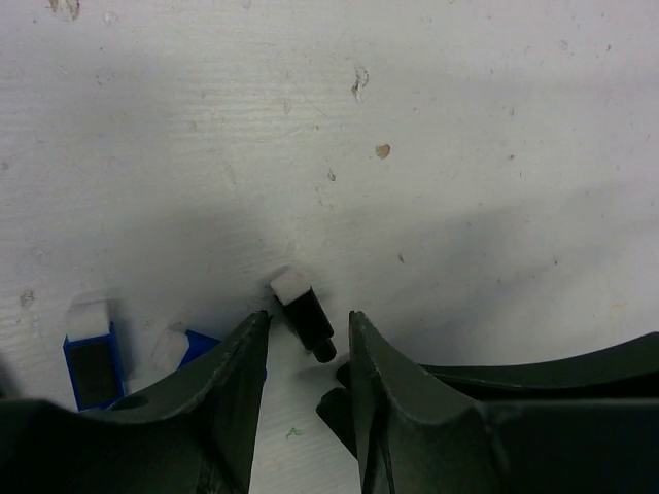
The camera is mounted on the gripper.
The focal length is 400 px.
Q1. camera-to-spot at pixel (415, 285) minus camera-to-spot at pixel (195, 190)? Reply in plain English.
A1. Around 5cm, I think.

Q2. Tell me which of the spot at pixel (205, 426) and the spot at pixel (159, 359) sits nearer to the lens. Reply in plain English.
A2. Going with the spot at pixel (205, 426).

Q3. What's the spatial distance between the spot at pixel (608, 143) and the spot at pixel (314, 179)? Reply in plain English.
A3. approx 17cm

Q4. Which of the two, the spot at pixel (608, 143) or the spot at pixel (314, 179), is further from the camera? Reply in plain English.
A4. The spot at pixel (608, 143) is further.

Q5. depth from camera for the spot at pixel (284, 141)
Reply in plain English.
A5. That's 14cm.

